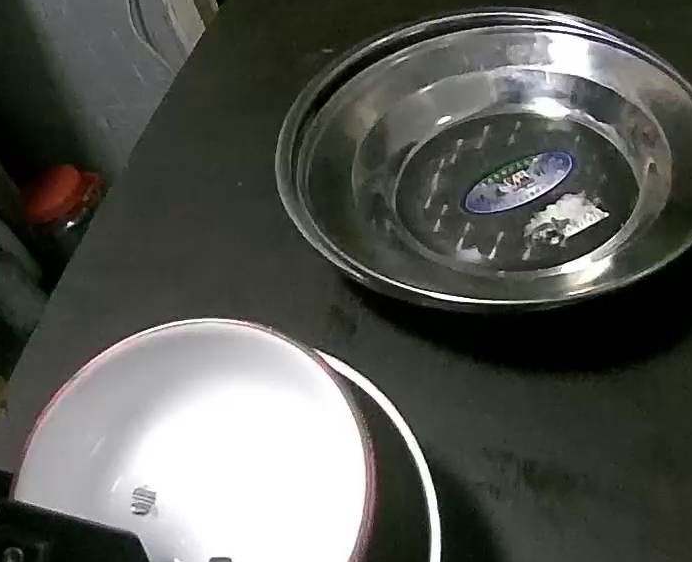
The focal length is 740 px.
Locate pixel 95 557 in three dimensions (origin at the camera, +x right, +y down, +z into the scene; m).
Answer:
(-0.051, 0.055, 0.137)

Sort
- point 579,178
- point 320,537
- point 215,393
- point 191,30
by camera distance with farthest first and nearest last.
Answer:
point 191,30, point 579,178, point 215,393, point 320,537

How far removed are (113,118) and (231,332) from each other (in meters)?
1.21

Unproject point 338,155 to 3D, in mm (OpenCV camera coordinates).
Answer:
(-3, -50, 292)

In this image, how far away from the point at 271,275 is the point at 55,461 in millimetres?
143

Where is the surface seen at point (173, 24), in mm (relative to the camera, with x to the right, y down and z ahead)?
(-255, -400, 1069)

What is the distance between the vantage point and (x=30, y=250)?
1353mm

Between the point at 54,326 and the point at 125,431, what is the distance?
151 mm

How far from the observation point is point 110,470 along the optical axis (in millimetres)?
168

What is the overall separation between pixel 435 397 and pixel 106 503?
118 millimetres

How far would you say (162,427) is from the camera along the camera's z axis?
6.74 inches

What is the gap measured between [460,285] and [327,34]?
0.692 ft

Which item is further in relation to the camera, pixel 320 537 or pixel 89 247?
pixel 89 247

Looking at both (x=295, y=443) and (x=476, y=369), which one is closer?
(x=295, y=443)

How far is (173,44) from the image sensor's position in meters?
1.10

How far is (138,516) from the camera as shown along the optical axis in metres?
0.17

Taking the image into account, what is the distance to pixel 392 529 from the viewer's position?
14.2 cm

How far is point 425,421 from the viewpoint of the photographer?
23.9 cm

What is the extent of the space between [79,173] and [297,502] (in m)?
1.23

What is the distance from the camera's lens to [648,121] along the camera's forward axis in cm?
27.1

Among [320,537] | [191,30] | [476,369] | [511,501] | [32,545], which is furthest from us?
[191,30]

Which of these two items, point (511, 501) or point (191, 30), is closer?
point (511, 501)

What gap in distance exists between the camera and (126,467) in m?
0.17
